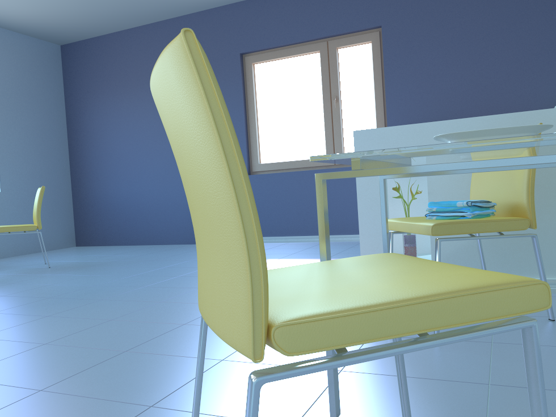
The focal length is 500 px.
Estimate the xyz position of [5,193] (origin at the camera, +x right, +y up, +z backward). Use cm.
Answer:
(-295, 17, -543)

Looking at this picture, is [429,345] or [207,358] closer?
[429,345]

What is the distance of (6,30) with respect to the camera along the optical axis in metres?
5.53

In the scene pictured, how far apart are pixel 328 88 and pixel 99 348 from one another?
3.68m

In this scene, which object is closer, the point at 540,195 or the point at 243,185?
the point at 243,185

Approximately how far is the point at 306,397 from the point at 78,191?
562 cm

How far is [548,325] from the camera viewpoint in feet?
5.69

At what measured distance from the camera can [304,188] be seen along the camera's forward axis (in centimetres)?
500

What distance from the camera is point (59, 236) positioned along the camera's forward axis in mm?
6069

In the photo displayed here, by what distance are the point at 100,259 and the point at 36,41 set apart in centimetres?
297

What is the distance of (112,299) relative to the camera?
2.69m

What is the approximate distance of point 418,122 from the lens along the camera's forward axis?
452 cm

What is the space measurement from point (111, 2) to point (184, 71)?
16.6ft

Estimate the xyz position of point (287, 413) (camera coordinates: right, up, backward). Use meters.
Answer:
(0.02, -0.48, -1.18)

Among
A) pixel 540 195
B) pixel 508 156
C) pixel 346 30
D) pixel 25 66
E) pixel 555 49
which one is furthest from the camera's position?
pixel 25 66

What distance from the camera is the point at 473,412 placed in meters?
1.12

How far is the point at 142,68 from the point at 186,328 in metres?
4.42

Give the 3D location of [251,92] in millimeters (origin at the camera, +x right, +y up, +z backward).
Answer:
(-281, 1210, -5230)

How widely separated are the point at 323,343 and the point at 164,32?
5.57 metres

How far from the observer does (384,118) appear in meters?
4.70

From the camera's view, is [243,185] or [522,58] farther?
[522,58]

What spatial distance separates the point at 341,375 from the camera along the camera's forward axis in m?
1.39

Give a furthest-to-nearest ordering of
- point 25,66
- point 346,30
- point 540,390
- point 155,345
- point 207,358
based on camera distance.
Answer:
point 25,66, point 346,30, point 155,345, point 207,358, point 540,390
